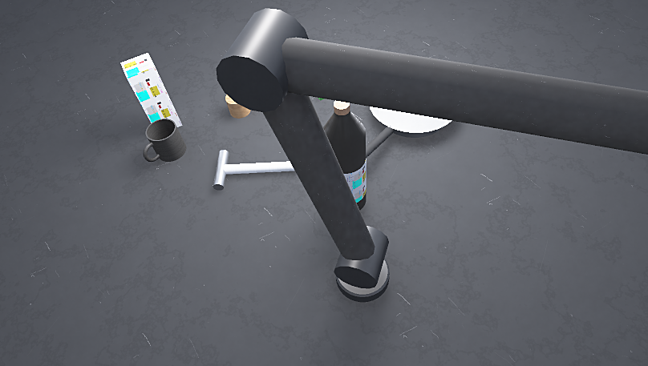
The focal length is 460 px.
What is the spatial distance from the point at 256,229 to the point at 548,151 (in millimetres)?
736

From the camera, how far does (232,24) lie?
156.0 centimetres

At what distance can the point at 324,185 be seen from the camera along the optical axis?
0.686 metres

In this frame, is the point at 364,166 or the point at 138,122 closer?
the point at 364,166

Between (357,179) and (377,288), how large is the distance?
8.97 inches

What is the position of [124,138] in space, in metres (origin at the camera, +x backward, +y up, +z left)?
(-1.272, 0.123, 0.558)

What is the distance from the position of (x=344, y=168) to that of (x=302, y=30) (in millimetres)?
409

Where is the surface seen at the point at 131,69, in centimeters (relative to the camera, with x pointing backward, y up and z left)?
(-112.0, 28.1, 47.4)

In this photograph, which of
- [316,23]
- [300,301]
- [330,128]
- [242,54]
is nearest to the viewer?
[242,54]

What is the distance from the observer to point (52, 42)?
158.2cm

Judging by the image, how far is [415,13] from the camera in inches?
59.63

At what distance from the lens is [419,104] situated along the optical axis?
512 millimetres

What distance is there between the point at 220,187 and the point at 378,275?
478 millimetres

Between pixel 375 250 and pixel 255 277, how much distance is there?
288 millimetres

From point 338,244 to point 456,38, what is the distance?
2.972 feet

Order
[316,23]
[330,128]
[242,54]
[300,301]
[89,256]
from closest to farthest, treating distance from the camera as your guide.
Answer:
[242,54], [330,128], [300,301], [89,256], [316,23]

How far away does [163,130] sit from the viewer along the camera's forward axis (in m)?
1.217

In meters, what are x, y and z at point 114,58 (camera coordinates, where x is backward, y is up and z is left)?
(-1.500, 0.413, 0.693)

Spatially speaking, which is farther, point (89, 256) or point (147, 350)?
point (89, 256)

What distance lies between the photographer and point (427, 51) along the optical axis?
1.392m

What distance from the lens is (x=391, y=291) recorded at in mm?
945

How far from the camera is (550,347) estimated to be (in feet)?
2.814

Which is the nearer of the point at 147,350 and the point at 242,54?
the point at 242,54
